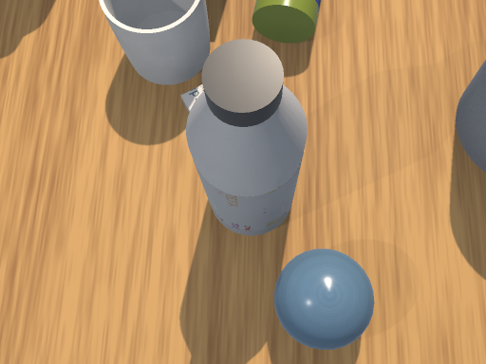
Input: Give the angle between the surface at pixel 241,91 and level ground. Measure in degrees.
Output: 0°
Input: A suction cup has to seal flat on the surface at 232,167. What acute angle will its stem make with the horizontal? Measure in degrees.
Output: 24°
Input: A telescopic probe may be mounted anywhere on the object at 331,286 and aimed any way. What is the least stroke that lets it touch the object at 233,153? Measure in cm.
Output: 2.5 cm
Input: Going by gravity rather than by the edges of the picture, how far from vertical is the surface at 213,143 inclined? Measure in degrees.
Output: 24°
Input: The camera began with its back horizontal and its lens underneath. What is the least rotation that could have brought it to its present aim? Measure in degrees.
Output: 17°
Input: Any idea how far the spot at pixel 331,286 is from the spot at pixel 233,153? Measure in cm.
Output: 10.2 cm
